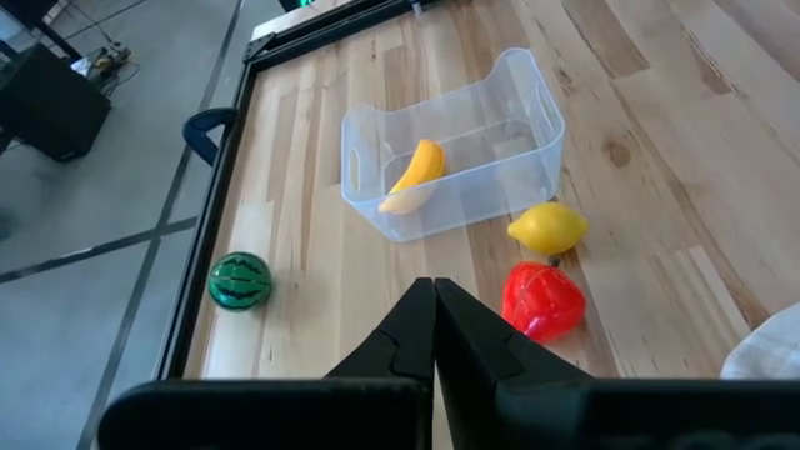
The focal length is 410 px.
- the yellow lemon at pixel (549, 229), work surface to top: 4.1 centimetres.
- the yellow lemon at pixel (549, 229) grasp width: 4.5 centimetres.
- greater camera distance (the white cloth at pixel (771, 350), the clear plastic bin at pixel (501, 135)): The clear plastic bin.
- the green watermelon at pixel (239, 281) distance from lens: 40.0 centimetres.
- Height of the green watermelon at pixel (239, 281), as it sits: 5.7 centimetres.
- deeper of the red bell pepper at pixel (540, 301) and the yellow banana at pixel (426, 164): The yellow banana.
